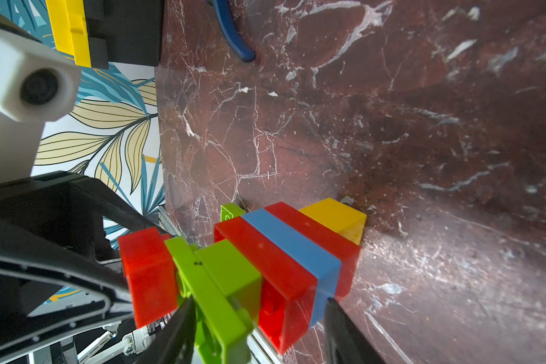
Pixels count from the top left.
hmm, the lime-green lego brick at x=237, y=278... left of my hand or right? Reply in plain English. Measured against the claw, the lime-green lego brick at x=237, y=278 lies left.
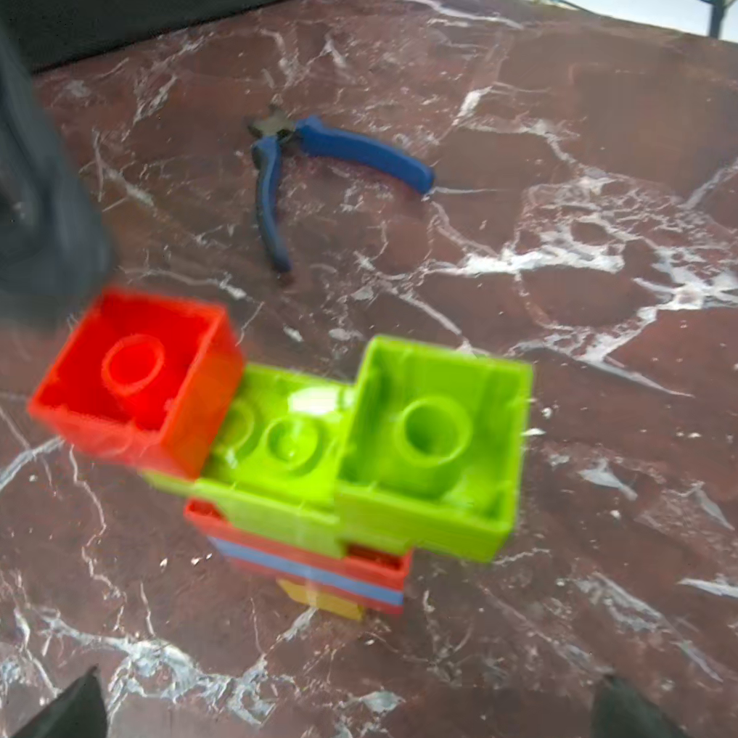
hmm, the lime-green lego brick at x=427, y=487... left of my hand or right? Reply in plain English. Measured against the claw, the lime-green lego brick at x=427, y=487 lies right.
